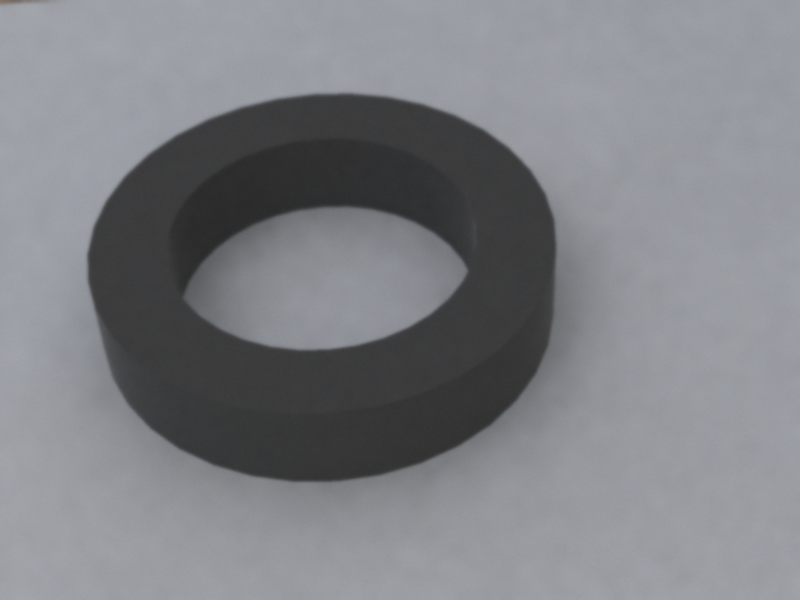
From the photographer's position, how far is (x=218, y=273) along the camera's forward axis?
1.372 ft

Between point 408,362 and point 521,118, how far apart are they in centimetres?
12.4

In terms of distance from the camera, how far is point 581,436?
37.5cm

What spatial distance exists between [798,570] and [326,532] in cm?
10.4

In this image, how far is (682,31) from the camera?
0.487 meters

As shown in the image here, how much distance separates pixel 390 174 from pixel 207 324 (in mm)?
77

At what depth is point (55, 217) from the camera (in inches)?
17.18

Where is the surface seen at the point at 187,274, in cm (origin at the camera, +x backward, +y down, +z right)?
(-41.4, -0.7, -5.5)

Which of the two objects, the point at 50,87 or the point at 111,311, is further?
the point at 50,87

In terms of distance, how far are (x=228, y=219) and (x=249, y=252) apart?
0.034ft

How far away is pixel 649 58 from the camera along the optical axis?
0.477 meters

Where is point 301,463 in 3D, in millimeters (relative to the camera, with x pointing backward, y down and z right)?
(-363, 37, -22)

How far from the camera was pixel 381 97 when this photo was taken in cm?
43.0

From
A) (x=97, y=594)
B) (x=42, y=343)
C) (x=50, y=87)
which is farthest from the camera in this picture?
(x=50, y=87)

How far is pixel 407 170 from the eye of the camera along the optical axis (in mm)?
418

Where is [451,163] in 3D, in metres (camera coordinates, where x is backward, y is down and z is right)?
(-0.409, -0.035, 0.013)

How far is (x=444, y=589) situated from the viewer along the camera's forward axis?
34.6 centimetres

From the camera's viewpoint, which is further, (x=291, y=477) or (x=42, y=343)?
(x=42, y=343)

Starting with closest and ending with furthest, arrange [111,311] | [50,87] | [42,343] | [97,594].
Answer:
[97,594]
[111,311]
[42,343]
[50,87]

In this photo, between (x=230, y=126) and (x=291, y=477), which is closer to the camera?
(x=291, y=477)

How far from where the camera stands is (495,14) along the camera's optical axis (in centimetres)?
49.6
